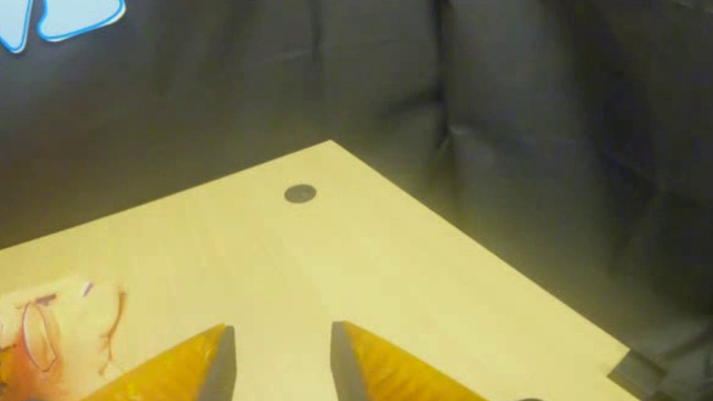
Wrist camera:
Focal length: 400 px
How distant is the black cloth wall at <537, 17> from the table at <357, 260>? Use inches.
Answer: 20 inches
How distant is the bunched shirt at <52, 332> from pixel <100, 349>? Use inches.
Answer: 4 inches
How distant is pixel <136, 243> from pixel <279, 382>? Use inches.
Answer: 15 inches
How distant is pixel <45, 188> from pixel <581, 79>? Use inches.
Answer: 37 inches
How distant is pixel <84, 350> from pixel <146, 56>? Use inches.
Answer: 20 inches
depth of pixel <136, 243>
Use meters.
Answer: 0.55 meters
